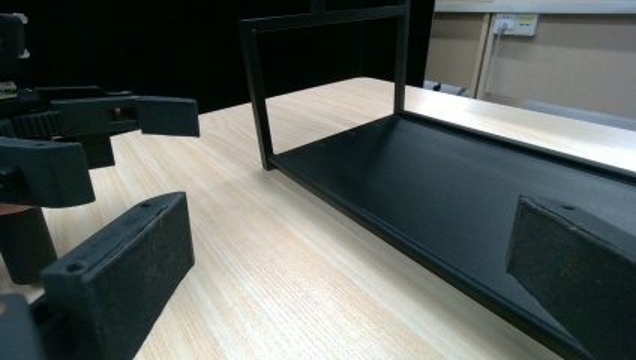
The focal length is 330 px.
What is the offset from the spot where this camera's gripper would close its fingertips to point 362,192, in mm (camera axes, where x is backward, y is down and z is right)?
(-186, 5, 32)

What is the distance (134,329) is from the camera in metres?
0.07

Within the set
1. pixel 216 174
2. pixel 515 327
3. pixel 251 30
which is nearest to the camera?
pixel 515 327

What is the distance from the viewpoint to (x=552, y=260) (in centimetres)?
7.6

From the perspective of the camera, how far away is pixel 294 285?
225 millimetres

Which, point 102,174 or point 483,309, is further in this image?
point 102,174

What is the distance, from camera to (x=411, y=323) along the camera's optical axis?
19.5 cm

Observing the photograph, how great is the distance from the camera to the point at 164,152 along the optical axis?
430 mm

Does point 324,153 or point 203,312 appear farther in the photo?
point 324,153

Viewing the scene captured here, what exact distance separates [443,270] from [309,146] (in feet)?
0.73

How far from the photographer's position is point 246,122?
1.687ft

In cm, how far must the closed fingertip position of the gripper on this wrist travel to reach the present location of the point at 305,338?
11.7

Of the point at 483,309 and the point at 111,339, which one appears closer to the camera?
the point at 111,339

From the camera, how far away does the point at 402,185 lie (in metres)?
0.31

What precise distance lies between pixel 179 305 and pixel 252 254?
0.06 m

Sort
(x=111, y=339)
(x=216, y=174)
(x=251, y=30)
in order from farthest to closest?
(x=216, y=174) → (x=251, y=30) → (x=111, y=339)

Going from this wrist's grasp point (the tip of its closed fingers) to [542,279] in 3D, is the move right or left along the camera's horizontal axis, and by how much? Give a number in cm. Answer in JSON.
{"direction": "right", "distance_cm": 4.6}

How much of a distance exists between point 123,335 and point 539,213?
0.10 meters

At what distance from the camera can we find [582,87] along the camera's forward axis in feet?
3.99

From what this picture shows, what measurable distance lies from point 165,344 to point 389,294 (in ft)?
0.46

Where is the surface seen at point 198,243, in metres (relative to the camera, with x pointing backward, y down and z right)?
(-0.268, 0.052, -0.097)

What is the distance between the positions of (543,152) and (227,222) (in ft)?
1.06

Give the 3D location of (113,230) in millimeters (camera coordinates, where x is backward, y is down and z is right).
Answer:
(-69, 11, -44)

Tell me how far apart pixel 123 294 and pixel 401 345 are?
16.4cm

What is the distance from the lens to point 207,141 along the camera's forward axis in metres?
0.45

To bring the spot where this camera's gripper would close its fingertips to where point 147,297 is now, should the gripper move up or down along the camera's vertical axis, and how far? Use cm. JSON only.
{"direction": "down", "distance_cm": 2.0}

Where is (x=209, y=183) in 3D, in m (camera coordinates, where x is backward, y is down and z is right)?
(-0.351, 0.004, -0.116)
